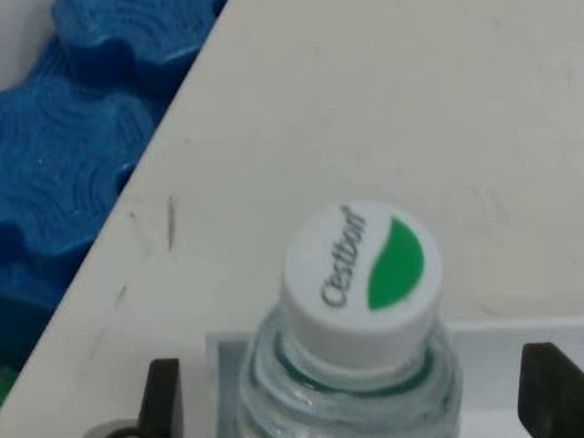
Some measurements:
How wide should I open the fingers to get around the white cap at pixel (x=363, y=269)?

I'd estimate 3 cm.

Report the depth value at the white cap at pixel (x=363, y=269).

I'd say 15 cm.

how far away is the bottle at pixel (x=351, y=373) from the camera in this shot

I'd say 16 cm.

